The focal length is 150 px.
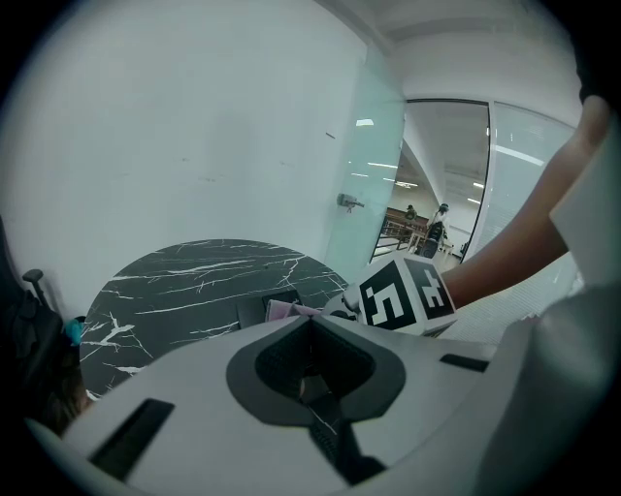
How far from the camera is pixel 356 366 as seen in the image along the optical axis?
62 millimetres

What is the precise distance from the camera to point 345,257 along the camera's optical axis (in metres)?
1.315

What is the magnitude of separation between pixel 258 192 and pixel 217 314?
2.022ft

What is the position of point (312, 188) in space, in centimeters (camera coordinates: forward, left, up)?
(89.0, -2.3, 36.8)

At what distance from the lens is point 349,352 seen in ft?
0.222

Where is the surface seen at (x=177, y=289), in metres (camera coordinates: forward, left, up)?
(0.315, 0.366, -0.119)

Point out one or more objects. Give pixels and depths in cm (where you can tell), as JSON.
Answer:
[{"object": "glass wall", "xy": [363, 175]}, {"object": "phone", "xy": [280, 295], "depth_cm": 26.5}]

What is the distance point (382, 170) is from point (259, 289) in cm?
141.1

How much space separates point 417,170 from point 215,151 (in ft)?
11.320

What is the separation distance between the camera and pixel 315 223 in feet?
3.299

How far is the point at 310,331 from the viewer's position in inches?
3.87

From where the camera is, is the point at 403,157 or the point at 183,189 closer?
the point at 183,189

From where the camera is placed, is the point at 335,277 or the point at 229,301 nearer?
the point at 229,301

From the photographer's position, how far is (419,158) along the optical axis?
2006 millimetres

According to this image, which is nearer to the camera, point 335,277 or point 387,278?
point 387,278

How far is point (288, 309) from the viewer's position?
0.725 feet

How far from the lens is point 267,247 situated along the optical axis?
695 millimetres

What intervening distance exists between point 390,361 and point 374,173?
139.5 cm
